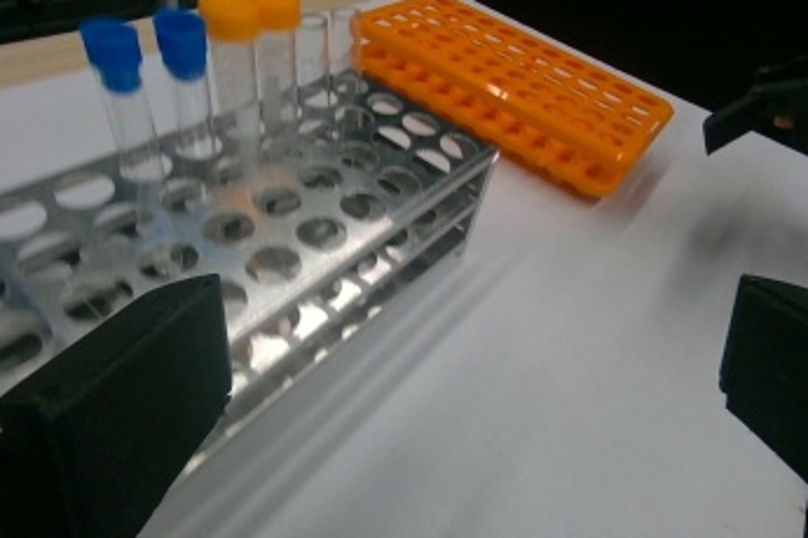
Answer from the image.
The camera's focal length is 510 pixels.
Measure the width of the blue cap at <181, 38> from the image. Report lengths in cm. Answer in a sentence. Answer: That'd be about 1.5 cm.
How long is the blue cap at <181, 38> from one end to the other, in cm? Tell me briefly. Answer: close to 2.2 cm
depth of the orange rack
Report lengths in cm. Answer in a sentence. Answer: It's about 35.7 cm away.
